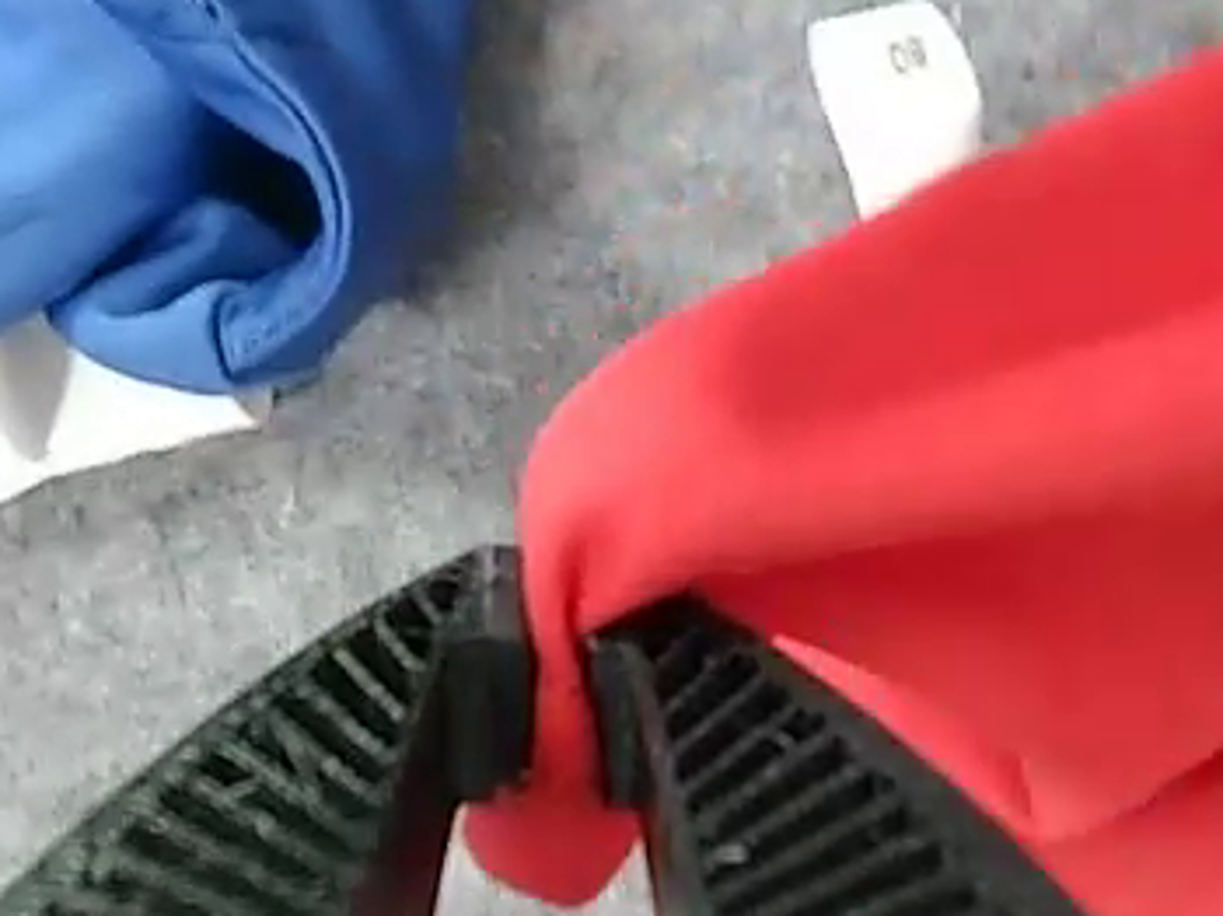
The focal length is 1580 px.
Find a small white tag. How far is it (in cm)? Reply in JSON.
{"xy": [889, 68], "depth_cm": 21.3}
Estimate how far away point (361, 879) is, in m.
0.090
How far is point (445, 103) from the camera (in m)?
0.209
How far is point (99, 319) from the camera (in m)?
0.188
